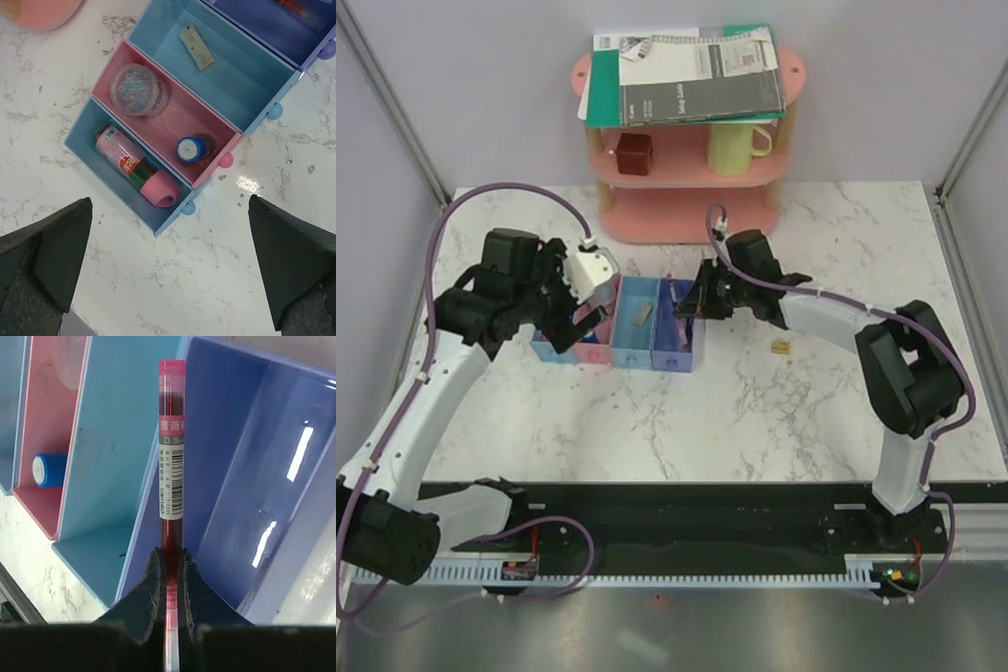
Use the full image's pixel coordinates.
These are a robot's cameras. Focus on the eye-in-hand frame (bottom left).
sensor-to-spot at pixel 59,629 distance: 3.4 cm
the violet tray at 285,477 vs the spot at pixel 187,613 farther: the violet tray at 285,477
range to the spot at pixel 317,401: 18.0 cm
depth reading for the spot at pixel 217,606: 8.7 cm
